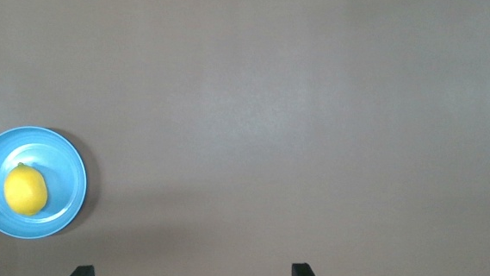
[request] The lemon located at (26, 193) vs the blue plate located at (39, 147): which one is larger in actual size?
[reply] the blue plate
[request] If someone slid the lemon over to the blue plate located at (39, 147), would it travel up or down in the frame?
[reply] up
